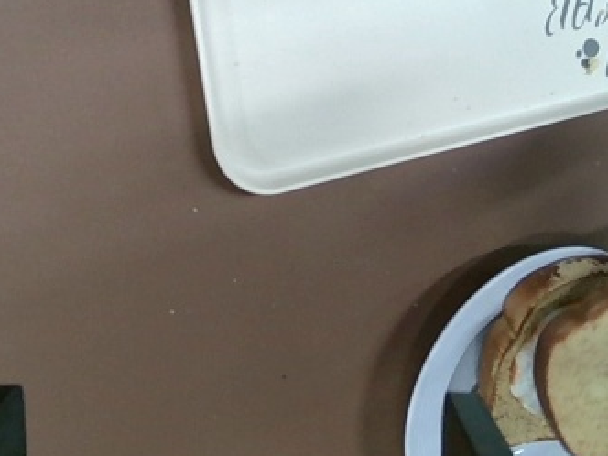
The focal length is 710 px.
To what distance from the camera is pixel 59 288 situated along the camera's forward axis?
0.375 metres

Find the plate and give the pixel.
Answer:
(438, 411)

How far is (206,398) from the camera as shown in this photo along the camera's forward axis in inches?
16.98

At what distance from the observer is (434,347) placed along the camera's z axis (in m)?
0.448

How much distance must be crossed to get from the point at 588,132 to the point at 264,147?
0.797 ft

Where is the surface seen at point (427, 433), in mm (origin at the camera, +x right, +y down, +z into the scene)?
(79, 130, 470)

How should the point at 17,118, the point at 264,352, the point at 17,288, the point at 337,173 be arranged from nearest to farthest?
the point at 17,118
the point at 17,288
the point at 337,173
the point at 264,352

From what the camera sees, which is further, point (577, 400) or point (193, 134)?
point (577, 400)

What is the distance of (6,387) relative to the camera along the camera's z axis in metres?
0.150

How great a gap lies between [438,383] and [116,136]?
253 mm

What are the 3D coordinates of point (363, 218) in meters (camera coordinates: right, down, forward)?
(0.036, -0.006, 0.439)

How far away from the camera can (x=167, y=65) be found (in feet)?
1.186

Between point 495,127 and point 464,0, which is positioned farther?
point 495,127

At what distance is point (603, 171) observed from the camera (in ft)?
1.678

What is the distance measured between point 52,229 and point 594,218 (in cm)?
37.4

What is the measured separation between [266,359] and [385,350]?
8.4 cm

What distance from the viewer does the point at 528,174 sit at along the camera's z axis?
48.3cm

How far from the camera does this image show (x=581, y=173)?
0.503m
